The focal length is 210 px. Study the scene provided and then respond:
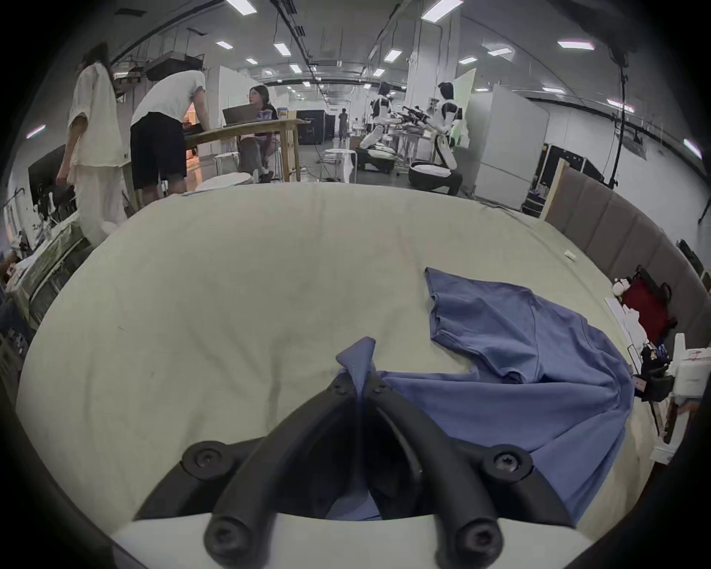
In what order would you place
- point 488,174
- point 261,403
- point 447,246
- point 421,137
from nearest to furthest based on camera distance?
1. point 261,403
2. point 447,246
3. point 488,174
4. point 421,137

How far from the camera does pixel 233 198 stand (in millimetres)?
556

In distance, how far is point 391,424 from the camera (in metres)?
0.072

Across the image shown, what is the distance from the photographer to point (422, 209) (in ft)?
1.868

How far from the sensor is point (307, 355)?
208mm

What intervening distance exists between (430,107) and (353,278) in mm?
2759

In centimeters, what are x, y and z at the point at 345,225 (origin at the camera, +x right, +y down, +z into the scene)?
(-2.2, -12.5, 43.5)

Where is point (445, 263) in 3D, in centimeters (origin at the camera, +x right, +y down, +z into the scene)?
(16.2, -3.9, 36.2)

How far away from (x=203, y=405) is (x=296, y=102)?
814.3cm

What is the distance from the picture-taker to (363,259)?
0.346m

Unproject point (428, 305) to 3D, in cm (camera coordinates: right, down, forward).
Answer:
(9.9, 2.8, 27.8)

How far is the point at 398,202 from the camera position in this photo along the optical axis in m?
0.596

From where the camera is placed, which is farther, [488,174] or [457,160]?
[457,160]

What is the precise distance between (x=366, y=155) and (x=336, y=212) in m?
3.015

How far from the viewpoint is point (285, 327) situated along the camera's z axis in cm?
23.2

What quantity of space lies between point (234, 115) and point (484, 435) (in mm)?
2179

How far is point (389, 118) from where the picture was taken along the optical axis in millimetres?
2497

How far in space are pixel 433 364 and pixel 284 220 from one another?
0.408 meters

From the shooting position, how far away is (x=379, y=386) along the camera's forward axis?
0.305 ft

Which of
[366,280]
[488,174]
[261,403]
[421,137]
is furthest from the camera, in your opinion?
[421,137]

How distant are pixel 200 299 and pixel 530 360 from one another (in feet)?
1.477

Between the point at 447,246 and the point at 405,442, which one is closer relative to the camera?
the point at 405,442

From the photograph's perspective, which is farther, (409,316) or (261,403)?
(409,316)
